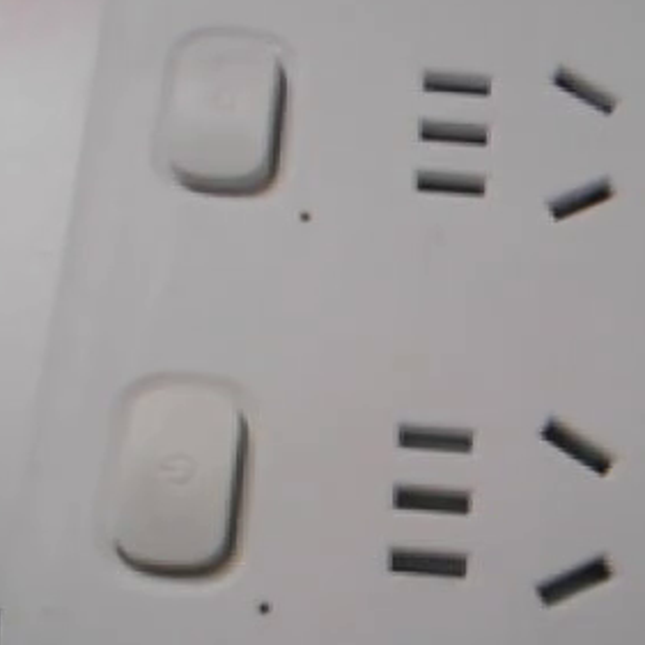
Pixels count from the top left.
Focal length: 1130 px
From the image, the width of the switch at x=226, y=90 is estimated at 11mm.
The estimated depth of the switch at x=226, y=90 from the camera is 113mm.
